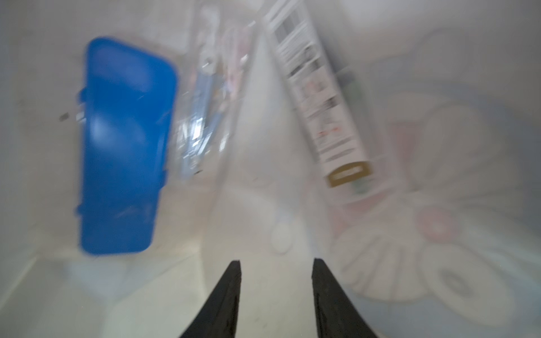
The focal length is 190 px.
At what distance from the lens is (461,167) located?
0.099m

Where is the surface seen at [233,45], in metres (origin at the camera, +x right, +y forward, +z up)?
(-0.031, 0.162, 0.097)

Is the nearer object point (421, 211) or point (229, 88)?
point (421, 211)

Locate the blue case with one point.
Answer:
(125, 147)

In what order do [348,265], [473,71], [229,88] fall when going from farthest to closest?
[229,88], [348,265], [473,71]

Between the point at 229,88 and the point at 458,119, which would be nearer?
the point at 458,119

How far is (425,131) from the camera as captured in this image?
105 mm

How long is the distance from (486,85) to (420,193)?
56 mm

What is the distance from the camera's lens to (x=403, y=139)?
11.1 centimetres

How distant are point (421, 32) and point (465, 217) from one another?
9.5 centimetres

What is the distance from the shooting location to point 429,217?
0.110 metres

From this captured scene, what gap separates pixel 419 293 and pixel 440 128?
3.66 inches

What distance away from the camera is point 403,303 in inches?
4.79

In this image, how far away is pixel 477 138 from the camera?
0.094 metres

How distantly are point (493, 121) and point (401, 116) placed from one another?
1.45 inches

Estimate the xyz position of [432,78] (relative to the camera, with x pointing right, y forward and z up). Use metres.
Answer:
(0.086, 0.100, 0.044)

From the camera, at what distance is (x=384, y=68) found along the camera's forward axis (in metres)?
0.110

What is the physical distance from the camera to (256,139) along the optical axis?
0.551 ft
